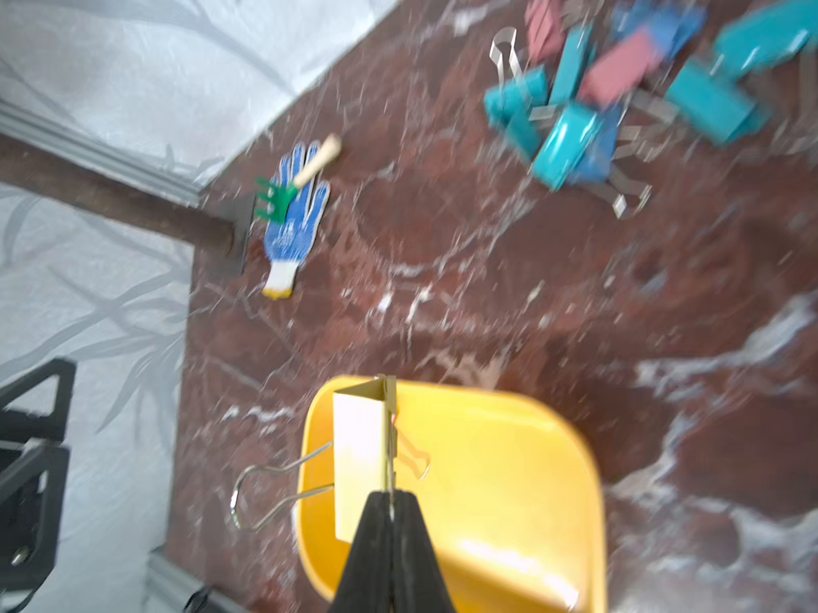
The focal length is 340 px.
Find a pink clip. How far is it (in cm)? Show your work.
Position in the image: (620, 69)
Endpoints: (604, 54), (631, 89)
Apparent size = √((631 − 604)² + (89 − 54)²) = 44 px
Physical size ≈ 3.0 cm
Distance from the camera = focal length × physical size / apparent size = 340 × 3.0 / 44 = 23.2 cm
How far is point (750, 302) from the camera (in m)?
0.199
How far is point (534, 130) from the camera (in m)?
0.285
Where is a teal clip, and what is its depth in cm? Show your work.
Position in the image: (575, 131)
Endpoints: (549, 135), (582, 156)
Apparent size = √((582 − 549)² + (156 − 135)²) = 39 px
Physical size ≈ 2.8 cm
Distance from the camera = focal length × physical size / apparent size = 340 × 2.8 / 39 = 24.4 cm
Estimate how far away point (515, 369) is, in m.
0.278
